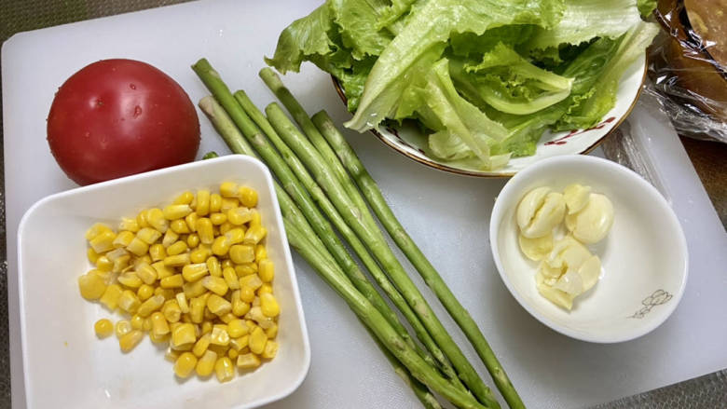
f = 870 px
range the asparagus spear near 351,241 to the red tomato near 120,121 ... 5 inches.
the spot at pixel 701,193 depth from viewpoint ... 20 inches.
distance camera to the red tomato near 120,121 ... 18 inches.
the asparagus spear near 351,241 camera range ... 19 inches.
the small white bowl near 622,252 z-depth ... 19 inches.
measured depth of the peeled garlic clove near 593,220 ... 18 inches.
